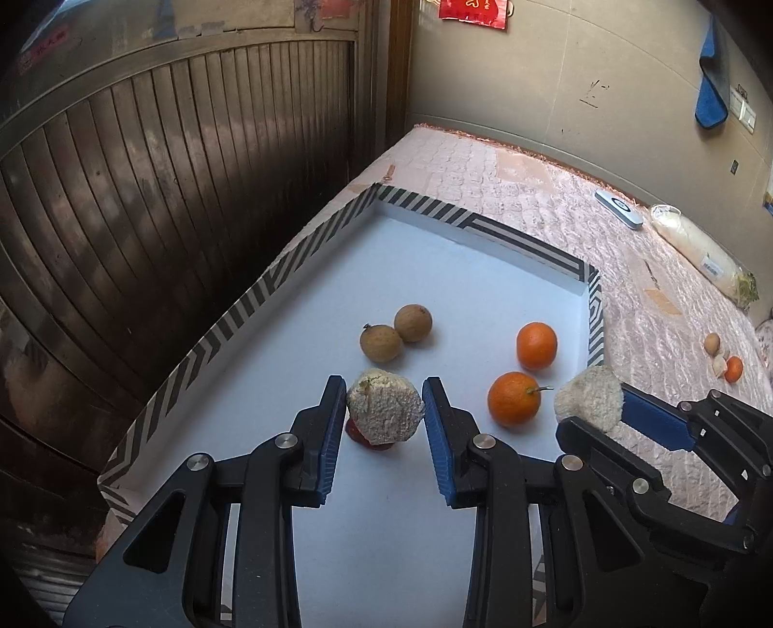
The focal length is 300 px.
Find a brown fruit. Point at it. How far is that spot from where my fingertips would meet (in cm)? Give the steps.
Where the fingertips would meet: at (382, 393), depth ≈ 13.1 cm
Brown fruit: at (414, 319), depth ≈ 18.2 cm
Forward = object depth - fingertip depth = 18.2 - 13.1 = 5.1 cm
Right of the fingertips ≈ 2.0 cm
Down from the fingertips ≈ -3.2 cm
Straight-line distance = √(forward² + right² + down²) = √(5.1² + 2.0² + (-3.2)²) = 6.3 cm
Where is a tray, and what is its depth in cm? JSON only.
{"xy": [385, 554], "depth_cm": 11.5}
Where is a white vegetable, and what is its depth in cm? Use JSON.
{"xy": [385, 404], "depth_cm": 11.0}
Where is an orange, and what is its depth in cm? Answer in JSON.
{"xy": [535, 343], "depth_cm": 16.7}
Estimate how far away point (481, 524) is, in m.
0.05
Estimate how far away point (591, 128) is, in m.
0.50
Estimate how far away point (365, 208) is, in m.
0.26
